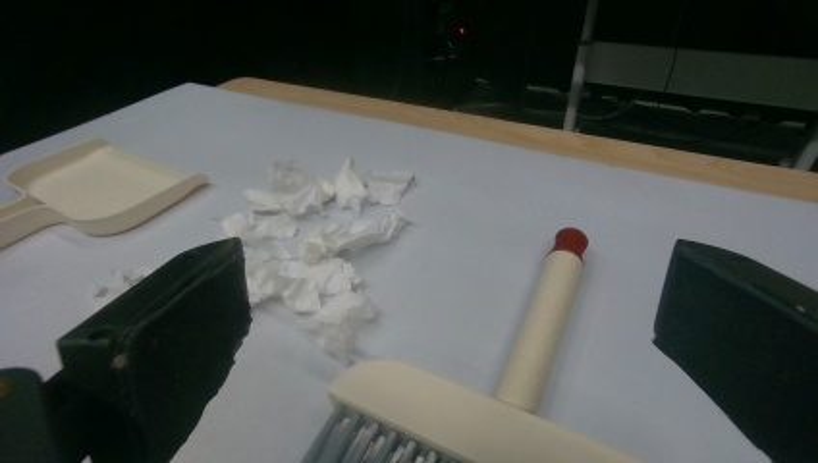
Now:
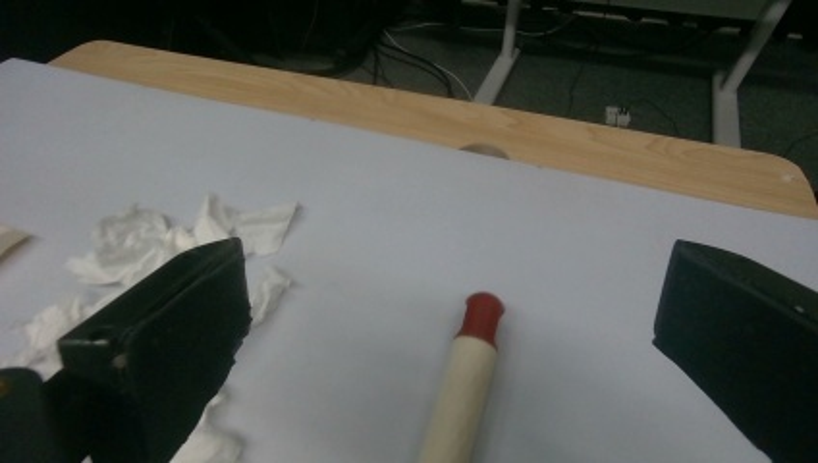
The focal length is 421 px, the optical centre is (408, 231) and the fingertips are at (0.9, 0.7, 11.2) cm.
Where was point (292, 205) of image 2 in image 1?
[410, 173]
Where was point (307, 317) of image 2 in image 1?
[424, 242]
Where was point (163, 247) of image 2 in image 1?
[315, 186]
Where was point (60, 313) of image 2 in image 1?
[243, 218]
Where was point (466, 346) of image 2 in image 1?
[559, 256]
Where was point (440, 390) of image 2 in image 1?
[538, 285]
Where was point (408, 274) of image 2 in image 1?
[504, 222]
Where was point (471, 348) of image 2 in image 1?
[564, 257]
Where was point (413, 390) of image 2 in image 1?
[513, 291]
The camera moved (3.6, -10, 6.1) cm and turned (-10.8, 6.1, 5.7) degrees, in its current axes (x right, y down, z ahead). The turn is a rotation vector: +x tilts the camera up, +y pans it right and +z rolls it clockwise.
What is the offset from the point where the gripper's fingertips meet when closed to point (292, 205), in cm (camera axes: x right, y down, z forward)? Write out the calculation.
Same point in image 1: (410, 173)
Lens distortion: small
With the camera's turn undone = (410, 173) rotated by (10.8, -6.1, -5.7) degrees = (354, 91)
Shift in y = 91 - 205 = -114 px
Pixels from centre = 91 - 231 = -140 px
Depth = (focal length * move down - pixels from centre * move ahead) / shift = (421 * (-10) - (-140) * 6.1) / (-114) = (-4210 - (-854)) / (-114) = -3356 / (-114) = 29.4 cm
Right of the camera = (x - centre x) * depth / focal length = (292 - 408) * 29.4 / 421 = -8.1 cm
Down from the camera = (y - centre y) * depth / focal length = (205 - 231) * 29.4 / 421 = -1.8 cm
Offset = (right, down, depth) - fingertips = (-8.1, -1.8, 29.4) - (0.9, 0.7, 11.2) = (-9.0, -2.5, 18.2) cm
Between the fingers? no
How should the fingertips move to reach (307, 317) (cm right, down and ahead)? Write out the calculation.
Same point in image 1: (424, 242)
Lens distortion: small
With the camera's turn undone = (424, 242) rotated by (10.8, -6.1, -5.7) degrees = (376, 163)
Shift in y = 163 - 317 = -154 px
Pixels from centre = 163 - 231 = -68 px
Depth = (focal length * move down - pixels from centre * move ahead) / shift = (421 * (-10) - (-68) * 6.1) / (-154) = (-4210 - (-414.8)) / (-154) = -3795.2 / (-154) = 24.6 cm
Right of the camera = (x - centre x) * depth / focal length = (307 - 408) * 24.6 / 421 = -5.9 cm
Down from the camera = (y - centre y) * depth / focal length = (317 - 231) * 24.6 / 421 = 5.0 cm
Offset = (right, down, depth) - fingertips = (-5.9, 5.0, 24.6) - (0.9, 0.7, 11.2) = (-6.8, 4.3, 13.4) cm
Between the fingers? no
